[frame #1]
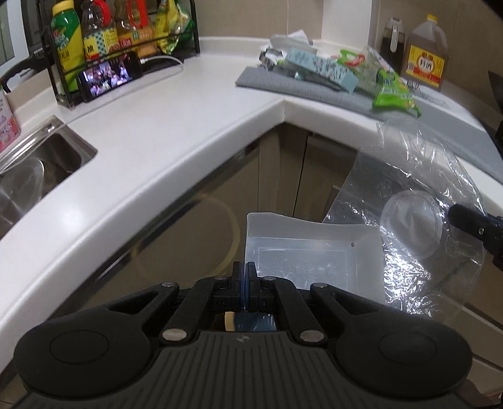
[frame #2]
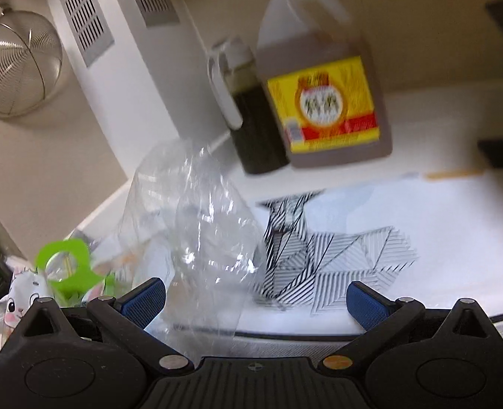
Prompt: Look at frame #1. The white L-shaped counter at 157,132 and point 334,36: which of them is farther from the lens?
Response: Point 334,36

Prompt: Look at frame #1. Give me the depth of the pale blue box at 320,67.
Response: ~29.6cm

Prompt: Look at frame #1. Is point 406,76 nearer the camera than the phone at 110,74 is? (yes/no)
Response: No

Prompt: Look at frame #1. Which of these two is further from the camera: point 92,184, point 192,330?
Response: Point 92,184

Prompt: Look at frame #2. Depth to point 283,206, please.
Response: ~25.8cm

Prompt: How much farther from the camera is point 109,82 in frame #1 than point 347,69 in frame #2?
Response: 13.9cm

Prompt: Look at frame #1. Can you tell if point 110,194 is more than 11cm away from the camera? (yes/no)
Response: Yes

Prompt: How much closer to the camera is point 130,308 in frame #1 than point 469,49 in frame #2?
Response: 18.6cm

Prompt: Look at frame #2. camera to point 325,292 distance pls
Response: ~16.7cm

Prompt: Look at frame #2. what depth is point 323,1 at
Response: ~25.4cm

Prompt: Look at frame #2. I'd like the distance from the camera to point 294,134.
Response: ~33.3cm

